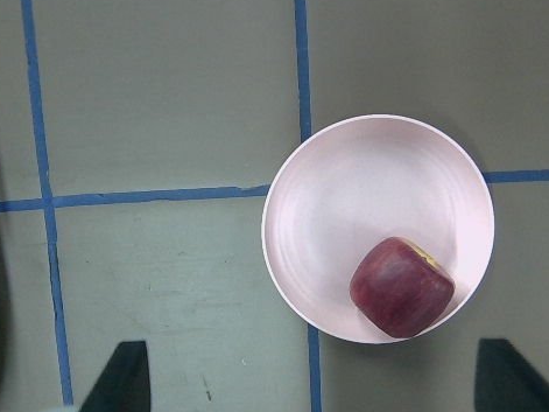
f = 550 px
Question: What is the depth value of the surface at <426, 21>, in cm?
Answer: The surface at <426, 21> sits about 46.6 cm away.

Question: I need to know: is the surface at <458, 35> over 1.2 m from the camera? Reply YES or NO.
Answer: NO

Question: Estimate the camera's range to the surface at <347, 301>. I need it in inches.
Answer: It's about 19.1 in away.

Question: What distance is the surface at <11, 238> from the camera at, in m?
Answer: The depth is 0.499 m.

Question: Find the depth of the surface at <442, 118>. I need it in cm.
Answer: Its depth is about 47.5 cm.

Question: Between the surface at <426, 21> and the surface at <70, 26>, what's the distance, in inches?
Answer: Around 12.0 in, point to point.

